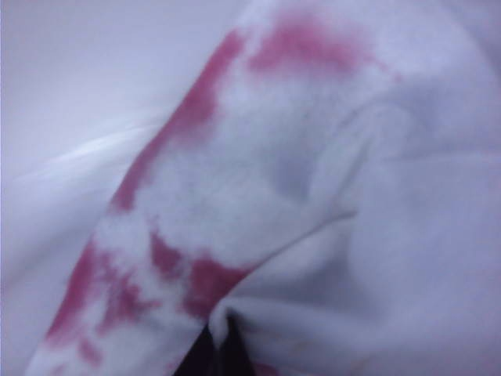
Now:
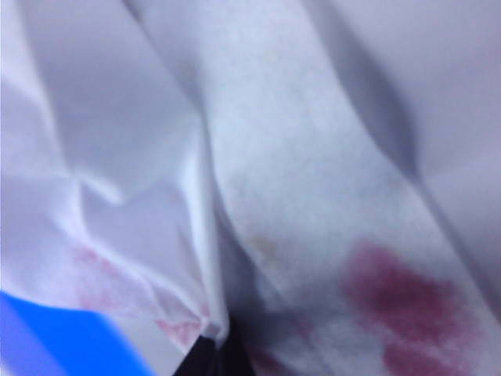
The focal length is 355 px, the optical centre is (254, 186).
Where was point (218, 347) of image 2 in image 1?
on the gripper
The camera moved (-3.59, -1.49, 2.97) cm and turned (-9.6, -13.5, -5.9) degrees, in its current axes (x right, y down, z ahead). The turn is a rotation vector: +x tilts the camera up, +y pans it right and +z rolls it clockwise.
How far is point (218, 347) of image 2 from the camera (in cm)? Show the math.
Same point in image 1: it moves with the camera, so can't triangulate
Estimated depth ≈ 8.6 cm
